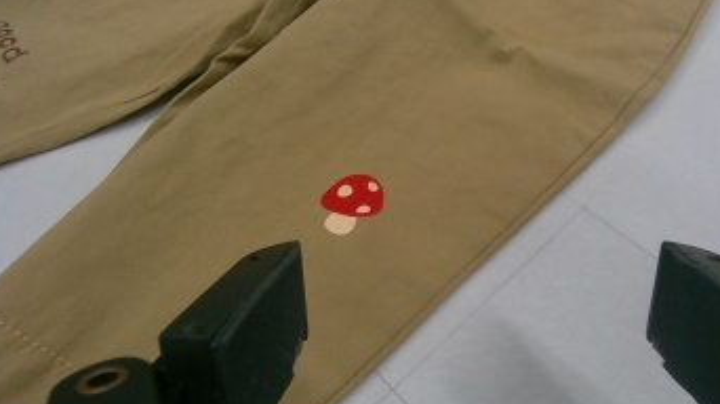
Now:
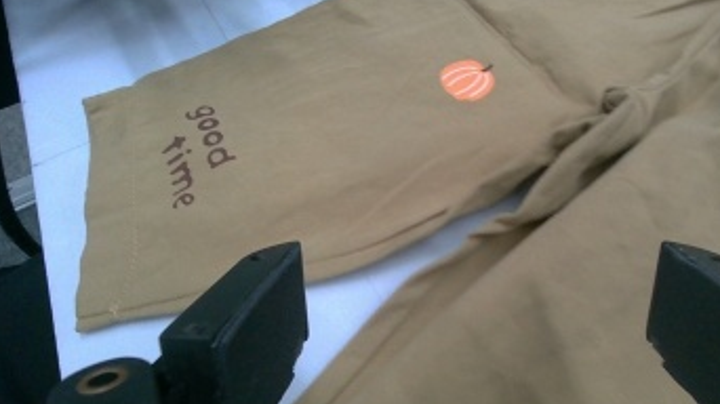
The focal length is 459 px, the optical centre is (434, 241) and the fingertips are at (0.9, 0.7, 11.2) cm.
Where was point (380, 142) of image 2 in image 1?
[159, 23]
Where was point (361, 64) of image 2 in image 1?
out of view
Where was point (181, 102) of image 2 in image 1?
out of view
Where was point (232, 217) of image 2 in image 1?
[29, 95]
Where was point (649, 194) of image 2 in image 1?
[345, 4]
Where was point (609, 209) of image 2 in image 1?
[317, 20]
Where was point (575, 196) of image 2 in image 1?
[295, 19]
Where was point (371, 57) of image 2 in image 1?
out of view
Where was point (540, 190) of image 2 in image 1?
[264, 17]
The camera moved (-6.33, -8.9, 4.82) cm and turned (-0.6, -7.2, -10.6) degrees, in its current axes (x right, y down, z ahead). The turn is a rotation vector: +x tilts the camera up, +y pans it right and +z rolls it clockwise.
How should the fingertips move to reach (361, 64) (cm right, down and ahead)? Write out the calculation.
In image 1: out of view, so can't triangulate
Estimated depth ≈ 23.4 cm
Right of the camera = (x − centre x) × depth / focal length = (361 − 434) × 23.4 / 459 = -3.7 cm
Down from the camera = (y − centre y) × depth / focal length = (64 − 241) × 23.4 / 459 = -9.0 cm
From the fingertips = (right, down, depth) − fingertips = (-3.7, -9.0, 23.4) − (0.9, 0.7, 11.2) = (-4.6, -9.7, 12.2) cm
Between the fingers? no
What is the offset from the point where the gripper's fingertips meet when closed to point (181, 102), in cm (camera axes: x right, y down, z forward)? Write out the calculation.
In image 1: out of view, so can't triangulate
Estimated depth ≈ 22.7 cm
Right of the camera = (x − centre x) × depth / focal length = (181 − 434) × 22.7 / 459 = -12.5 cm
Down from the camera = (y − centre y) × depth / focal length = (102 − 241) × 22.7 / 459 = -6.9 cm
From the fingertips = (right, down, depth) − fingertips = (-12.5, -6.9, 22.7) − (0.9, 0.7, 11.2) = (-13.4, -7.6, 11.5) cm
Between the fingers? no
